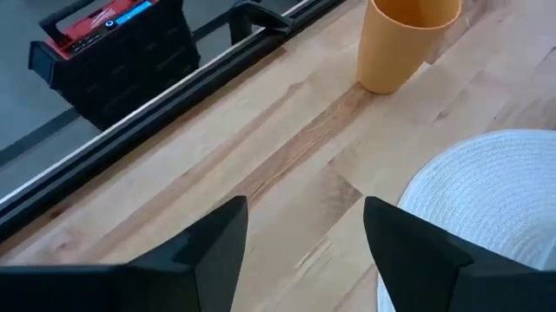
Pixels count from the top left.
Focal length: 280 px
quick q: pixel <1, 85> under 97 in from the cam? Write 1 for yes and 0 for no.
1
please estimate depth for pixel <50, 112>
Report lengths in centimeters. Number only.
125.0
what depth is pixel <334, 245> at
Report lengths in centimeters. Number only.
25.4
